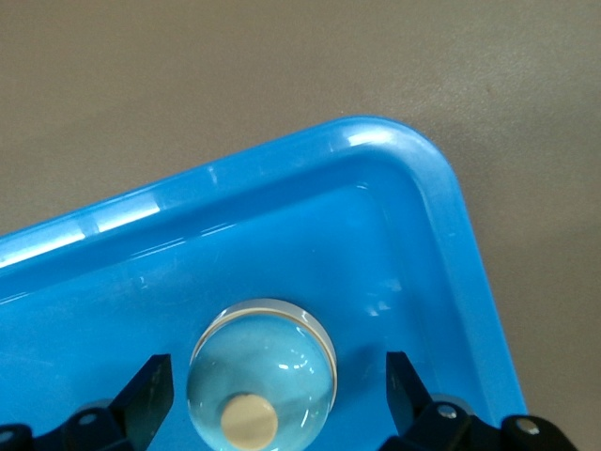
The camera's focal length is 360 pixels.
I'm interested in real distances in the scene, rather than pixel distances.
d(the spot at (259, 245), the spot at (522, 324)) - 0.124m
the spot at (571, 272) distance from lens - 0.160m
camera depth of the spot at (259, 245) - 0.162m
depth at the spot at (15, 355) - 0.170m
